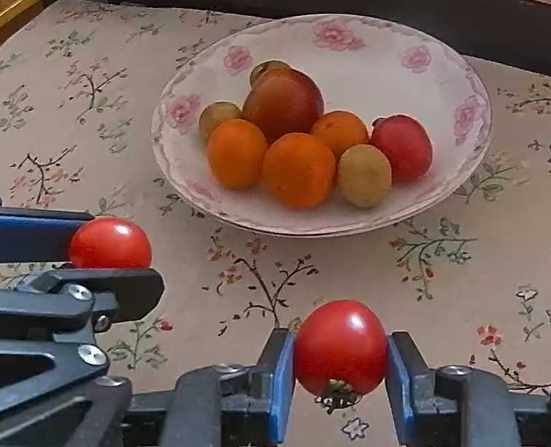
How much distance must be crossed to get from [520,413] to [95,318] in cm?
10.9

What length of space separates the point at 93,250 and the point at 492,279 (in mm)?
173

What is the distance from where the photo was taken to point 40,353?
104 millimetres

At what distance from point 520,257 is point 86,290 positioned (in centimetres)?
19.5

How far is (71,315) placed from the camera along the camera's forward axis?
0.12 meters

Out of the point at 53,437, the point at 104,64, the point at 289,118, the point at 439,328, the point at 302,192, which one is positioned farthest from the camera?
the point at 104,64

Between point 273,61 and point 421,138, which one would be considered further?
point 273,61

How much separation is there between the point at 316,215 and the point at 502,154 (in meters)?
0.12

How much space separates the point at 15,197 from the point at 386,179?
218 millimetres

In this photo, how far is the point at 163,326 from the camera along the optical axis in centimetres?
24.2

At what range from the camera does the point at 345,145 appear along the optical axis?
26.1cm

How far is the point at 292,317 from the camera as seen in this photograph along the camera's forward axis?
0.781ft

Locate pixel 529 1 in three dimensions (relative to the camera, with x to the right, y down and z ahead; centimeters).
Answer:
(15.9, -14.3, 29.7)

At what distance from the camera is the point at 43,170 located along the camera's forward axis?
12.51 inches

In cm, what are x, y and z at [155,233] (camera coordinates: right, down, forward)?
(-6.2, 0.5, 27.8)

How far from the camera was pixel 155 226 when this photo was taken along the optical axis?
28.0cm

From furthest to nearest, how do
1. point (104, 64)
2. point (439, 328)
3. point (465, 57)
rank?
point (104, 64)
point (465, 57)
point (439, 328)

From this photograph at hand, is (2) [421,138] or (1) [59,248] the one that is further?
(2) [421,138]

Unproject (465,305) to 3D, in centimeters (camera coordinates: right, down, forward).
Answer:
(8.4, 3.7, 23.0)

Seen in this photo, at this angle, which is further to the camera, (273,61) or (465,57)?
(465,57)

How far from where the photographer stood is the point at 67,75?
38.2 centimetres

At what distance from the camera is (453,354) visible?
0.706ft

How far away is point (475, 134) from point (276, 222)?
108mm
